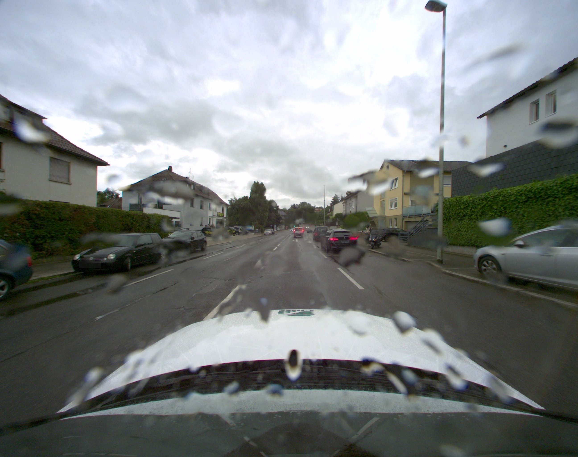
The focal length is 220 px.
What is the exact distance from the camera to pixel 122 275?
760cm

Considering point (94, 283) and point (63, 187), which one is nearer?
point (94, 283)

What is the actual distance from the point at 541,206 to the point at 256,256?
11.9 metres

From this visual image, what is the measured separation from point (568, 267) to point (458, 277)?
255 cm

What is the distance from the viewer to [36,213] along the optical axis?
8.26 m

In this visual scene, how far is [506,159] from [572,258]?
763cm

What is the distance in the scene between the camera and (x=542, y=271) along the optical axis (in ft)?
15.2

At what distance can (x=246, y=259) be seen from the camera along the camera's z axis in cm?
1079

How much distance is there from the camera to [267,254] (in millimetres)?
12784

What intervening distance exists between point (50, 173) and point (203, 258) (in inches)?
499

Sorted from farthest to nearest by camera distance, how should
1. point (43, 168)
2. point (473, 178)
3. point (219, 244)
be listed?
1. point (219, 244)
2. point (43, 168)
3. point (473, 178)

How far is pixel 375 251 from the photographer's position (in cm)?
1341

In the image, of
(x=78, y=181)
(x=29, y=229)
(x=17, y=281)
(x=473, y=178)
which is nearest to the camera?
(x=17, y=281)

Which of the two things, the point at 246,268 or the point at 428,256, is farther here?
the point at 428,256

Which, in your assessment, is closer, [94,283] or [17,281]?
[17,281]

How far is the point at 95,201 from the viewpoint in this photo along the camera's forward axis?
17.3 meters

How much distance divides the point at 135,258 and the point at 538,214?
14.9m

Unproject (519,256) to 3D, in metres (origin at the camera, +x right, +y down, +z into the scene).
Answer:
(5.32, 0.69, 5.07)

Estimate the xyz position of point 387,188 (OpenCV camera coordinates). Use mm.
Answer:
(14216, -5676, 32439)

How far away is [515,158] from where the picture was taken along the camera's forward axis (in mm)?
9089

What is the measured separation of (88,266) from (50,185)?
11769 millimetres

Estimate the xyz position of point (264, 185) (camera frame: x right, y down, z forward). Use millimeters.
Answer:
(-8948, -12885, 67537)

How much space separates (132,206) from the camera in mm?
28776
